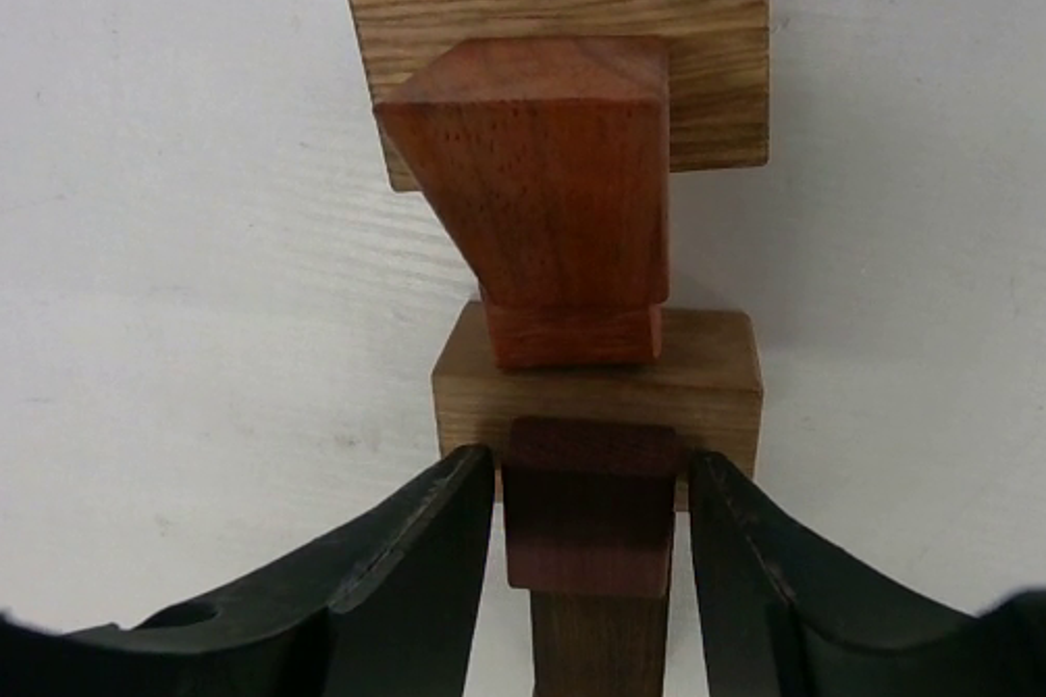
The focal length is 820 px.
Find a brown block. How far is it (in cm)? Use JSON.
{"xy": [699, 392], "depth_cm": 14.3}
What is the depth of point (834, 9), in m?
0.137
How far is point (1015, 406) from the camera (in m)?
0.175
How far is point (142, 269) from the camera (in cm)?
17.0
